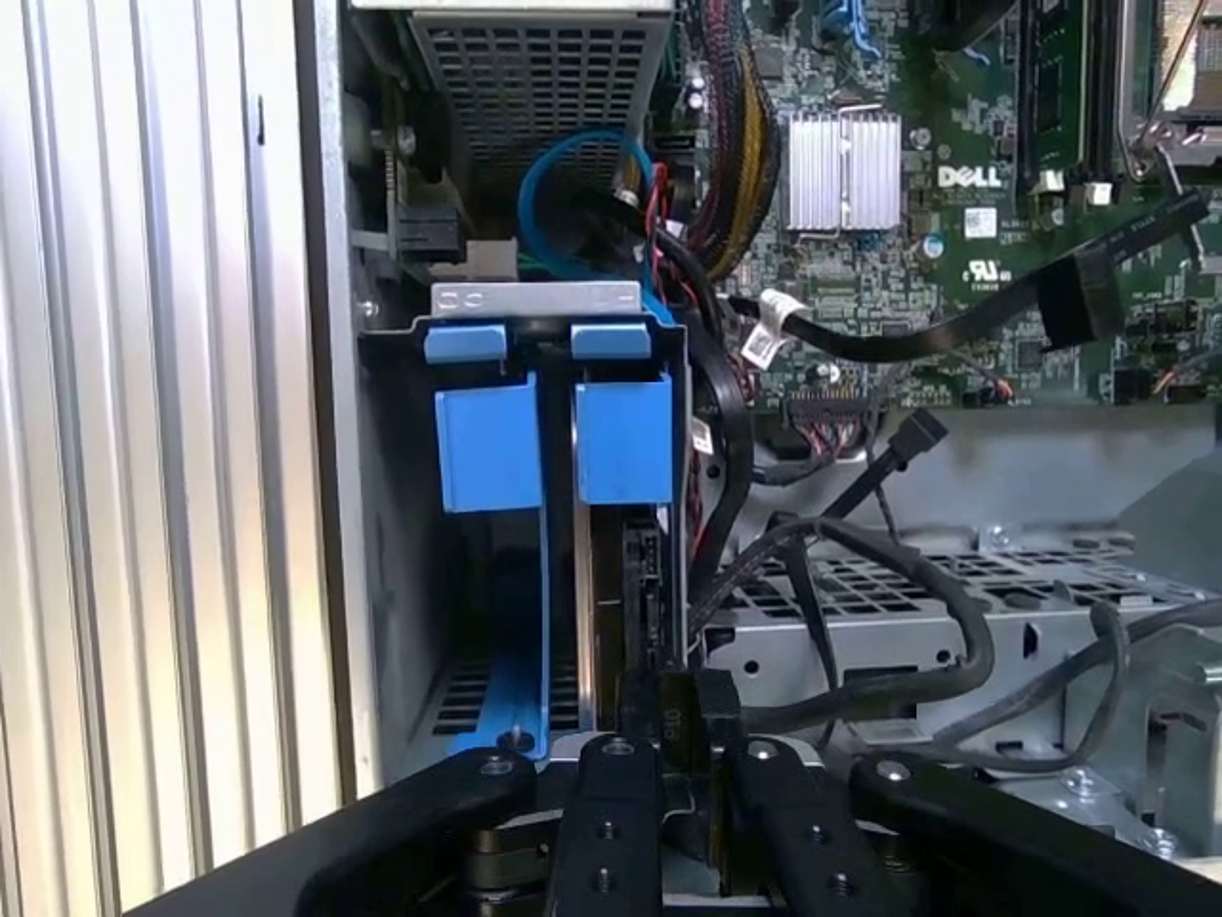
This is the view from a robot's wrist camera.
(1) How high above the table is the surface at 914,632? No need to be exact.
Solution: Its height is 9 cm.
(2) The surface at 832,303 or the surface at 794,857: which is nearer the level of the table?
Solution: The surface at 832,303 is lower.
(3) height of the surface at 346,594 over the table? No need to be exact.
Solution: It's 16 cm up.
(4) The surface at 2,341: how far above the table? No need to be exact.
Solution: Its height is 0 cm.
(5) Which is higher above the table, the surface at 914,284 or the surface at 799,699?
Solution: It's the surface at 799,699.
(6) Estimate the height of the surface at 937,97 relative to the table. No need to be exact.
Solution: Its height is 2 cm.
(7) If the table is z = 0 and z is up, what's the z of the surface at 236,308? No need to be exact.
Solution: Its height is 0 cm.
